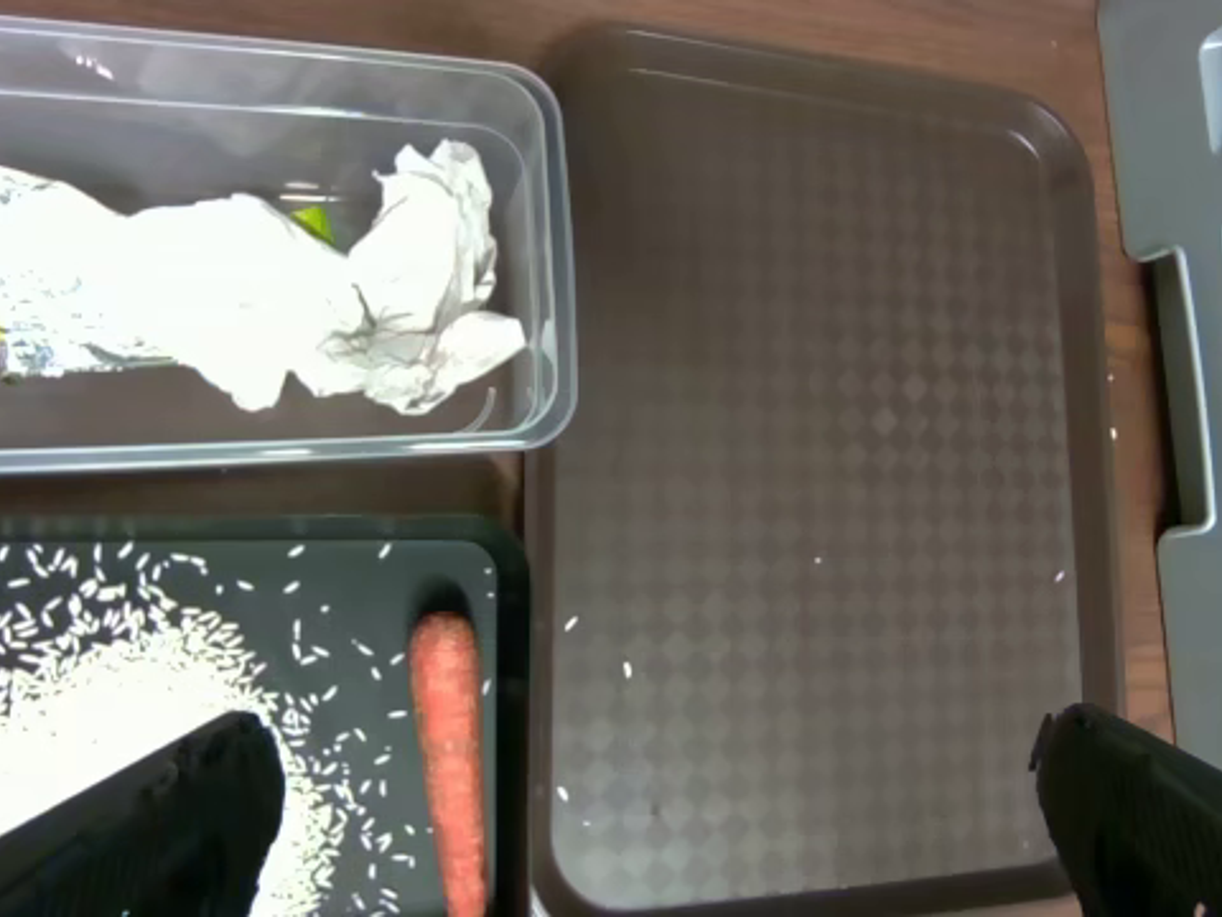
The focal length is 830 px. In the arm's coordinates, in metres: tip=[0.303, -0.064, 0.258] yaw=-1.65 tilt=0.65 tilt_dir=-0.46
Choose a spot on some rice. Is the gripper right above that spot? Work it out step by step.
Rice: pixel (39, 750)
Where the gripper would land: (471, 623)
Offset right in the picture ~ -0.156 m
Offset up in the picture ~ -0.046 m
Picture right, in the arm's axes = (cos(yaw), sin(yaw)) = (cos(-1.65), sin(-1.65)) = (-0.079, -0.997)
Picture up, in the arm's axes = (-sin(yaw), cos(yaw)) = (0.997, -0.079)
Move = offset right * picture right + offset up * picture up = -0.156 * (-0.079, -0.997) + (-0.046) * (0.997, -0.079) = (-0.034, 0.159) m
New position = tip + move = (0.303, -0.064) + (-0.034, 0.159) = (0.269, 0.095) m
Length of the move = sqrt((-0.034)**2 + 0.159**2) = 0.163 m
Lined up (within 0.02 m)? 0.163 >= 0.02, so no
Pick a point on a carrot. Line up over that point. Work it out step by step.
Carrot: pixel (444, 739)
Where the gripper would land: (471, 623)
Offset right in the picture ~ -0.011 m
Offset up in the picture ~ -0.043 m
Picture right, in the arm's axes = (cos(yaw), sin(yaw)) = (cos(-1.65), sin(-1.65)) = (-0.079, -0.997)
Picture up, in the arm's axes = (-sin(yaw), cos(yaw)) = (0.997, -0.079)
Move = offset right * picture right + offset up * picture up = -0.011 * (-0.079, -0.997) + (-0.043) * (0.997, -0.079) = (-0.042, 0.014) m
New position = tip + move = (0.303, -0.064) + (-0.042, 0.014) = (0.261, -0.050) m
Length of the move = sqrt((-0.042)**2 + 0.014**2) = 0.044 m
Already lined up (within 0.02 m)? 0.044 >= 0.02, so no
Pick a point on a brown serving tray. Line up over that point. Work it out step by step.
Brown serving tray: pixel (823, 459)
Where the gripper would land: (471, 623)
Offset right in the picture ~ 0.164 m
Offset up in the picture ~ 0.078 m
Picture right, in the arm's axes = (cos(yaw), sin(yaw)) = (cos(-1.65), sin(-1.65)) = (-0.079, -0.997)
Picture up, in the arm's axes = (-sin(yaw), cos(yaw)) = (0.997, -0.079)
Move = offset right * picture right + offset up * picture up = 0.164 * (-0.079, -0.997) + 0.078 * (0.997, -0.079) = (0.065, -0.170) m
New position = tip + move = (0.303, -0.064) + (0.065, -0.170) = (0.368, -0.234) m
Length of the move = sqrt(0.065**2 + (-0.170)**2) = 0.182 m
Already lined up (within 0.02 m)? 0.182 >= 0.02, so no
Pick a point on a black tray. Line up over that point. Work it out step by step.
Black tray: pixel (166, 538)
Where the gripper would land: (471, 623)
Offset right in the picture ~ -0.119 m
Offset up in the picture ~ 0.033 m
Picture right, in the arm's axes = (cos(yaw), sin(yaw)) = (cos(-1.65), sin(-1.65)) = (-0.079, -0.997)
Picture up, in the arm's axes = (-sin(yaw), cos(yaw)) = (0.997, -0.079)
Move = offset right * picture right + offset up * picture up = -0.119 * (-0.079, -0.997) + 0.033 * (0.997, -0.079) = (0.042, 0.116) m
New position = tip + move = (0.303, -0.064) + (0.042, 0.116) = (0.345, 0.052) m
Length of the move = sqrt(0.042**2 + 0.116**2) = 0.123 m
Already lined up (within 0.02 m)? 0.123 >= 0.02, so no
